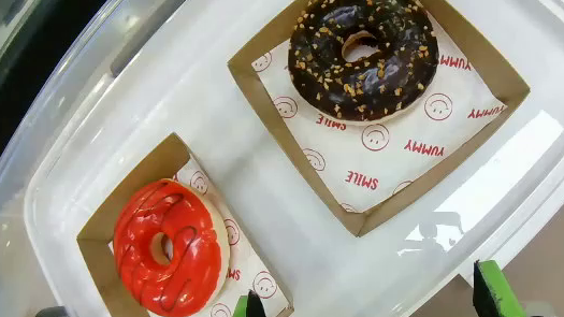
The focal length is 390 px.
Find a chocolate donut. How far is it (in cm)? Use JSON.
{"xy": [375, 87], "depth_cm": 21.5}
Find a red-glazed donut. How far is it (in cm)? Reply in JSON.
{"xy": [176, 287], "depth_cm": 23.0}
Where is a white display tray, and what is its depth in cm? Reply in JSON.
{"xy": [353, 287], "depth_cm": 23.3}
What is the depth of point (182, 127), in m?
0.274
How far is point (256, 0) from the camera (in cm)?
28.1
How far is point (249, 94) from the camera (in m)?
0.250
